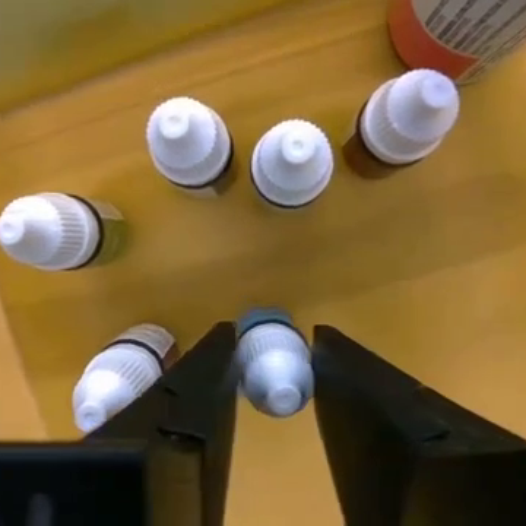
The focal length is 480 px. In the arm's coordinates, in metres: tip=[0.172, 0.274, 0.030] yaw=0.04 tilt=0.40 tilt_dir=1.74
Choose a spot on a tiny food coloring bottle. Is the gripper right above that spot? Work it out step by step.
Tiny food coloring bottle: pixel (276, 364)
Where the gripper would land: (282, 349)
Gap right in the image ≈ -0.001 m
Gap up in the image ≈ -0.001 m
Image right, in the arm's axes = (cos(yaw), sin(yaw)) = (cos(0.04), sin(0.04)) = (0.999, 0.040)
Image up, in the arm's axes = (-sin(yaw), cos(yaw)) = (-0.040, 0.999)
Move = gap right * image right + gap up * image up = -0.001 * (0.999, 0.040) + (-0.001) * (-0.040, 0.999) = (-0.001, -0.001) m
New position = tip + move = (0.172, 0.274) + (-0.001, -0.001) = (0.171, 0.273) m
Distance to move = sqrt((-0.001)^2 + (-0.001)^2) = 0.001 m
Lined up (within 0.02 m)? 0.001 < 0.02, so yes
